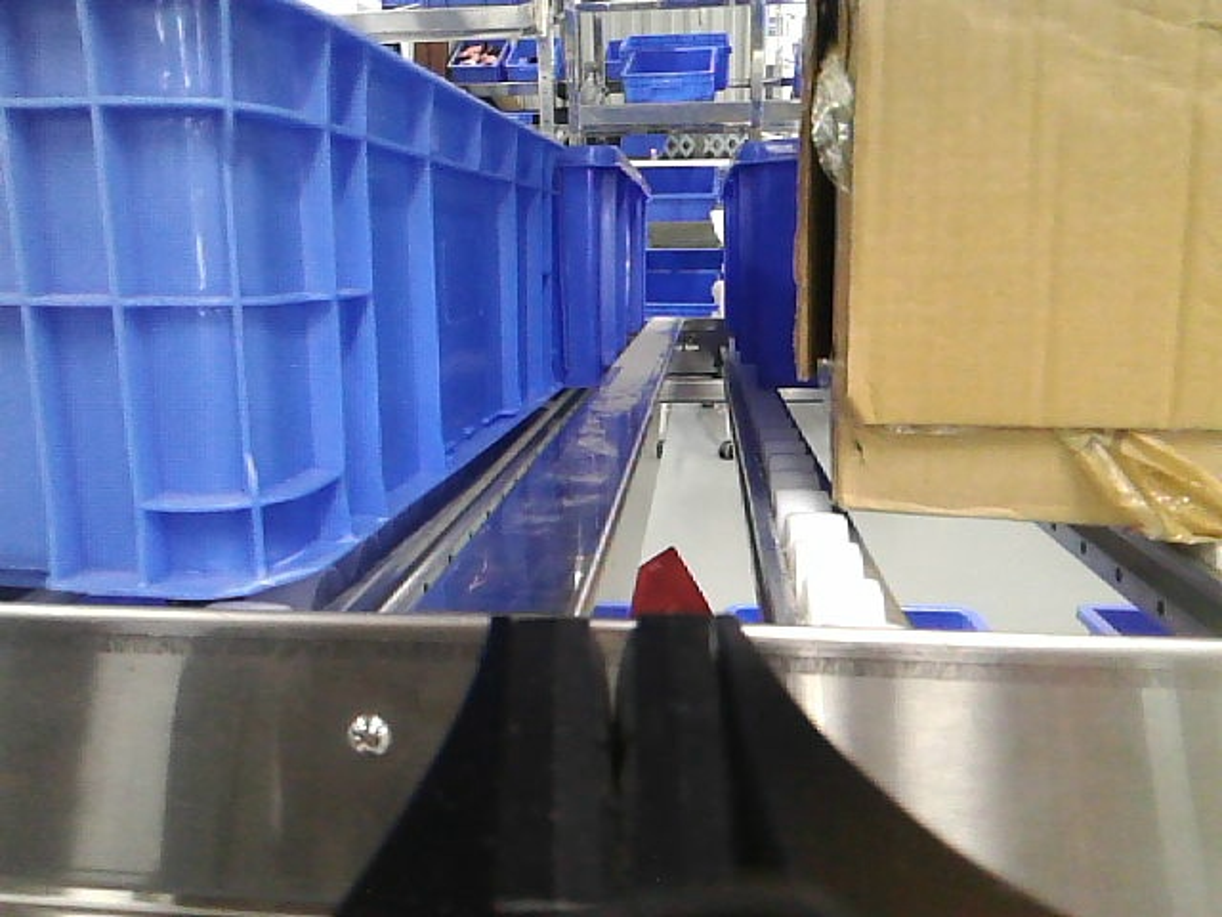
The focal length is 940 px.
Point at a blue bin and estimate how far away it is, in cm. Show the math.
Pixel: (760, 182)
Opposite edges: (759, 142), (763, 383)
Size in pixels = sqrt((763 - 759)^2 + (383 - 142)^2) = 241 px
True size ≈ 16.4 cm
Depth = focal length * true size / size in pixels = 940 * 16.4 / 241 = 64.0 cm
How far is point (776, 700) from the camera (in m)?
0.093
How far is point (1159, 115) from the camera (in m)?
0.302
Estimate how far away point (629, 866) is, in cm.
7.2
